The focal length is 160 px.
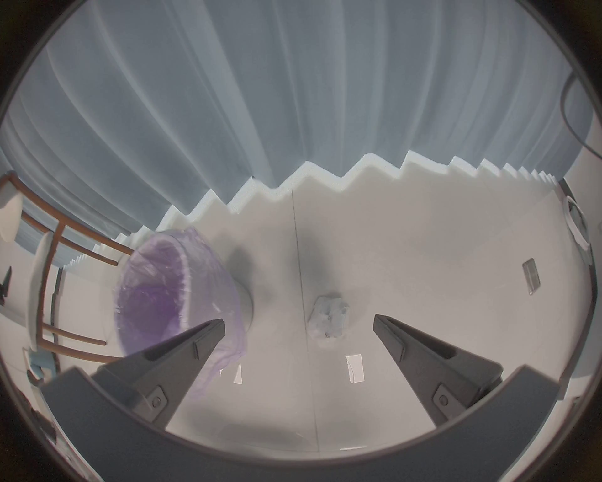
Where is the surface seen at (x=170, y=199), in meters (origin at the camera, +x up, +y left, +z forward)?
(0.142, 0.450, 0.461)

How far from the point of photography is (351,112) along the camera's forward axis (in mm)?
301

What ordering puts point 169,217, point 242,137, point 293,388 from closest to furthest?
point 293,388
point 242,137
point 169,217

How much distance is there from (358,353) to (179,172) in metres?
0.706

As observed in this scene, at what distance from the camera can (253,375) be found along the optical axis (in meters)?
0.301

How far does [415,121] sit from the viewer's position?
29.7cm

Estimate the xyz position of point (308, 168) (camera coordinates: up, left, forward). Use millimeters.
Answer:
(260, -29, 562)

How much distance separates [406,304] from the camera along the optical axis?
320 mm

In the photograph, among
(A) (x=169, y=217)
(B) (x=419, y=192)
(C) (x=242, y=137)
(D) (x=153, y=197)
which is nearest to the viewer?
(C) (x=242, y=137)

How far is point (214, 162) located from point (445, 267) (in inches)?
26.35

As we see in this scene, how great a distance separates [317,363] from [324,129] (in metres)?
0.548

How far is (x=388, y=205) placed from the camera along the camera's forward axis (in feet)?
1.436

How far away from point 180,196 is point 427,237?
0.782 m

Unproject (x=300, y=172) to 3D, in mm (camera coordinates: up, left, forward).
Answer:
(245, -2, 562)

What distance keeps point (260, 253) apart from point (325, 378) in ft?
1.145

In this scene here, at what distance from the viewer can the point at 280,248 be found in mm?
445

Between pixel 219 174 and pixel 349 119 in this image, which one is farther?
pixel 219 174

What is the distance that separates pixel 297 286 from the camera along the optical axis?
0.391 metres

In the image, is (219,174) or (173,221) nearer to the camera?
(219,174)

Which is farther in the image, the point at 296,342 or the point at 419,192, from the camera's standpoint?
the point at 419,192

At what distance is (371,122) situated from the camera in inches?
15.18

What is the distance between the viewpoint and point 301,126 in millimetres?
393

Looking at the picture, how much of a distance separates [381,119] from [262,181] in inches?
16.14
